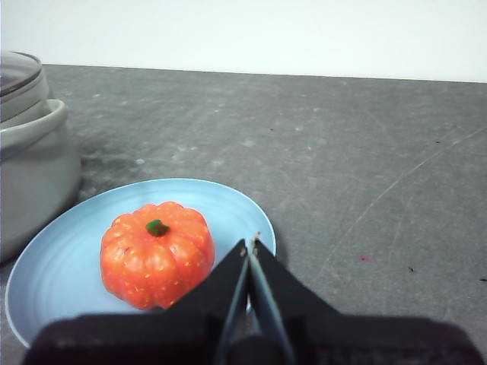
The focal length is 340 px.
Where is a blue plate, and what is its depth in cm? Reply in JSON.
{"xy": [53, 274], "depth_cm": 27.7}
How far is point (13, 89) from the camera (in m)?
0.264
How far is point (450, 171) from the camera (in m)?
0.393
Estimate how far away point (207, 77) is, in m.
0.740
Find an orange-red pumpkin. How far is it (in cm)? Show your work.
Location: (157, 255)
Opposite edges: (99, 262), (213, 248)
Size in the image = sqrt((213 - 99)**2 + (262 - 248)**2) = 115 px
Real size ~ 7.6 cm
Depth = focal length * real size / size in the image = 340 * 7.6 / 115 = 22.5 cm
